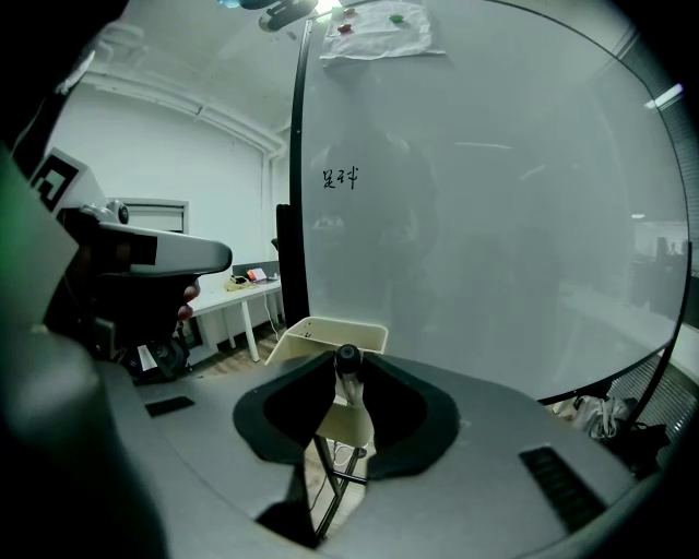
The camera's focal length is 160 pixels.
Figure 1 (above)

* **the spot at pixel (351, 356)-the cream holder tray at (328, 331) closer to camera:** The spot at pixel (351, 356)
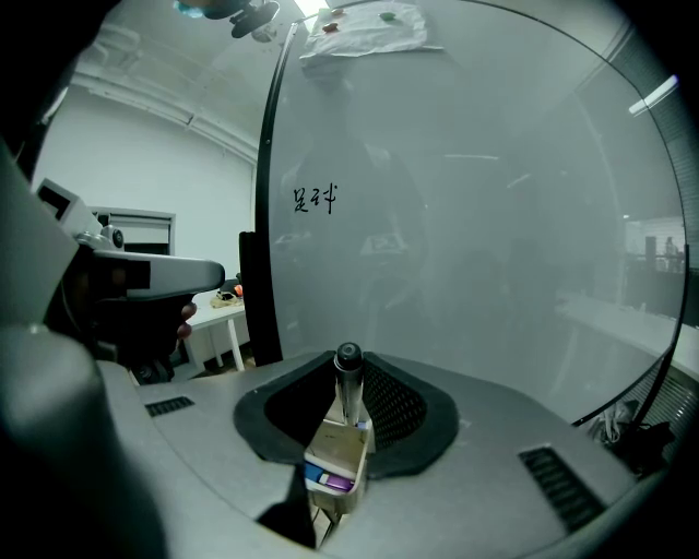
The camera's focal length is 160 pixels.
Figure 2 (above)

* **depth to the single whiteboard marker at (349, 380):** 3.9 in
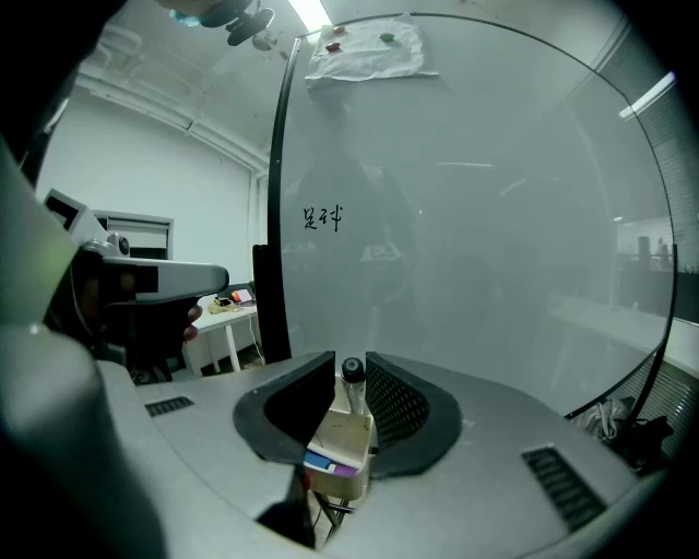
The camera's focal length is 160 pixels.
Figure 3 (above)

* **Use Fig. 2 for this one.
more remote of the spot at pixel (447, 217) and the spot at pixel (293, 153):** The spot at pixel (293, 153)
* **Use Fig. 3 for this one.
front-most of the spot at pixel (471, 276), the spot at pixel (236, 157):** The spot at pixel (471, 276)
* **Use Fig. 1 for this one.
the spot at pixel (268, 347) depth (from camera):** 72.6 in
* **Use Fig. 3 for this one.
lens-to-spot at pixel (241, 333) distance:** 77.8 in
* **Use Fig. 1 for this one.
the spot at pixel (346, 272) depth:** 8.3 in
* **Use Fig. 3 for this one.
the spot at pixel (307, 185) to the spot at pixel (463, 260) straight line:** 7.6 in
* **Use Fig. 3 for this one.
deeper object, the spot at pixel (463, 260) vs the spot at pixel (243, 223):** The spot at pixel (243, 223)
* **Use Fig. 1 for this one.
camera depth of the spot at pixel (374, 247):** 7.6 in
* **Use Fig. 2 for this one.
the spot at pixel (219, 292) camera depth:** 58.6 in
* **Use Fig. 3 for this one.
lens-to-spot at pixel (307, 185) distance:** 7.2 in
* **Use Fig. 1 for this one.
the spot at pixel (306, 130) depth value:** 7.6 in
